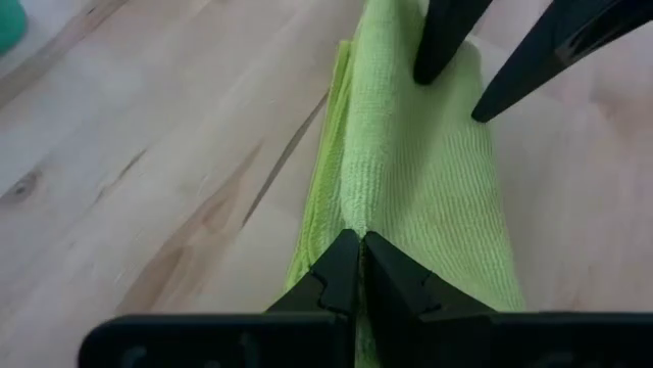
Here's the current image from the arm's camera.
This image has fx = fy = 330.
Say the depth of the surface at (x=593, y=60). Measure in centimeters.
approx. 20.5 cm
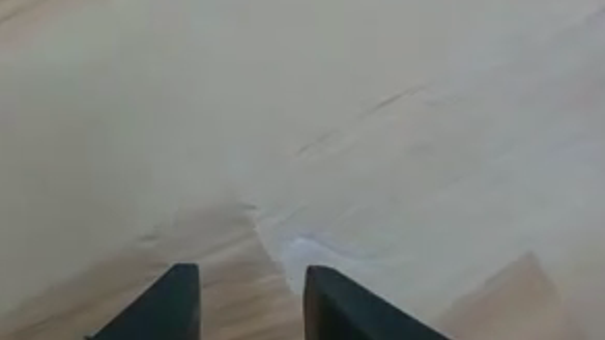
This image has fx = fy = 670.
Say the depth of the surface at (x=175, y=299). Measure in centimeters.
approx. 8.9 cm
